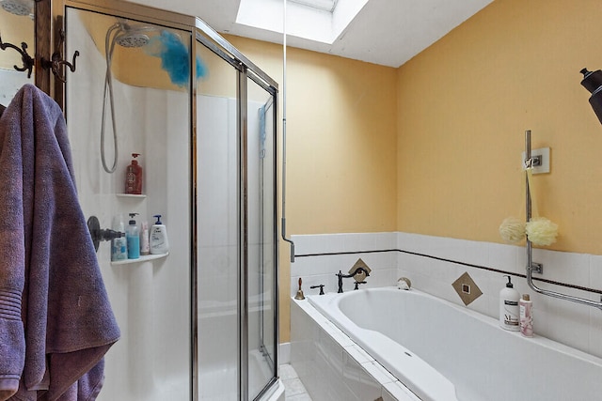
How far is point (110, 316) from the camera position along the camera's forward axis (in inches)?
28.7

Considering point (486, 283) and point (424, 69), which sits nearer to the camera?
point (486, 283)

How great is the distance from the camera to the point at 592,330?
121 centimetres

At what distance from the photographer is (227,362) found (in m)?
1.44

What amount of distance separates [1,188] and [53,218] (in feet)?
0.36

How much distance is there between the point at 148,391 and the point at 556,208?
6.64 ft

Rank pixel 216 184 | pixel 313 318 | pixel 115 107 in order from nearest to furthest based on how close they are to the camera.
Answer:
pixel 115 107 < pixel 216 184 < pixel 313 318

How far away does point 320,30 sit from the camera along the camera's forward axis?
2068mm

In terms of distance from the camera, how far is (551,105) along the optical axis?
4.48ft

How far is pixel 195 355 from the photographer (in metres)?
1.21

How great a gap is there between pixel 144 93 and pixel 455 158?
69.2 inches

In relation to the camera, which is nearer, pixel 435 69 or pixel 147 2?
pixel 147 2

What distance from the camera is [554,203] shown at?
1.36m

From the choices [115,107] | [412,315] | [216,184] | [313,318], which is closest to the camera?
[115,107]

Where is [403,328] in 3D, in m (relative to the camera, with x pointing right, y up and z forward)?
(0.68, -0.86, 2.01)

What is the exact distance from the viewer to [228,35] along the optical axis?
1.98m

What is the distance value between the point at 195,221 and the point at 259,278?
60cm

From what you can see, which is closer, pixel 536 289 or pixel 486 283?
pixel 536 289

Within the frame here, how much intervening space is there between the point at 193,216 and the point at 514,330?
1550 mm

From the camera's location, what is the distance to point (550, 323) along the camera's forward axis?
1.35 metres

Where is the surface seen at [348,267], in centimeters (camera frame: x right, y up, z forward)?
(35, -50, 224)

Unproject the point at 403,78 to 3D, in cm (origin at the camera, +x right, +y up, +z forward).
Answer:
(80, 96, 237)

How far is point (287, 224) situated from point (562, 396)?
157cm
